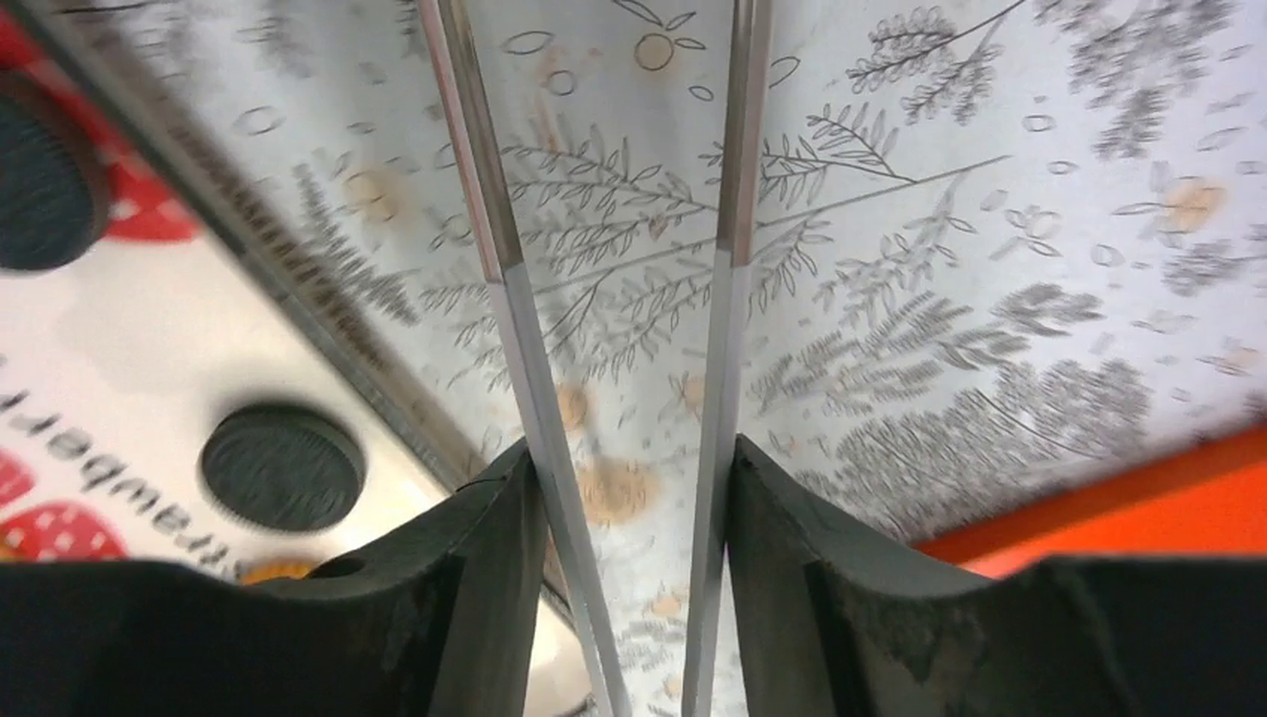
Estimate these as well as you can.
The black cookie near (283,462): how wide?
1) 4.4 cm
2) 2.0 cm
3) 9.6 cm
1)
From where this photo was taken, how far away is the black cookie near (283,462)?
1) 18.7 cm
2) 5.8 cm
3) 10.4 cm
1)
